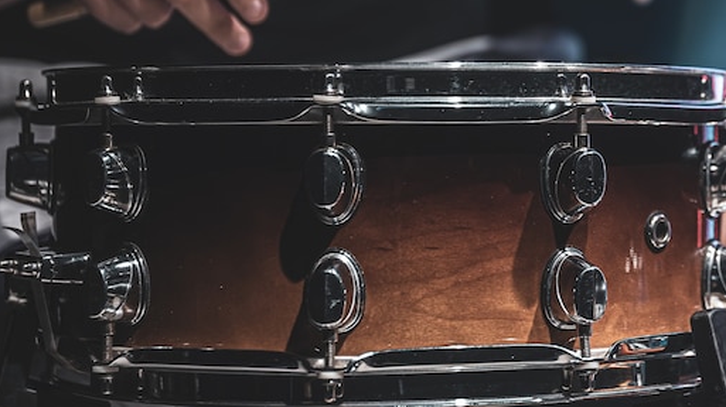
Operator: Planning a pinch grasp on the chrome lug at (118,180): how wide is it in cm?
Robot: 3.2
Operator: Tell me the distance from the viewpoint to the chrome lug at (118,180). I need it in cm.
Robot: 81.2
